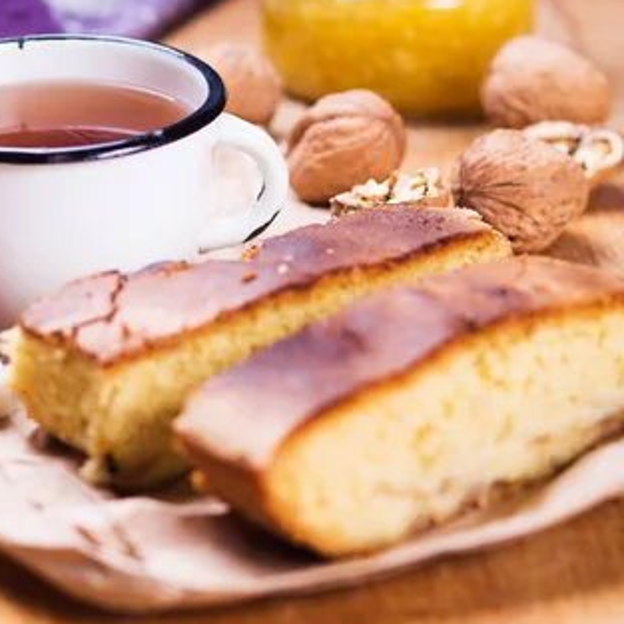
Which is more close to camera, the slice of cake near column 208, row 325 or the dark tea in mug near column 52, row 114? -> The slice of cake
I want the depth gap: how far behind the spot at column 601, row 463 is the spot at column 529, row 70? -> 20.2cm
Determine the distance from the slice of cake near column 208, row 325 to the dark tea in mug near column 52, row 114. -> 11.6cm
Depth of the white enamel mug near column 68, row 188 from the viewer? -> 60.9cm
From the camera, how far is the walnut near column 521, row 188? -> 68.4cm
Need depth of the spot at column 236, row 280 from the camera. -> 58.1cm
depth from camera for the spot at column 547, row 489 -> 56.1cm
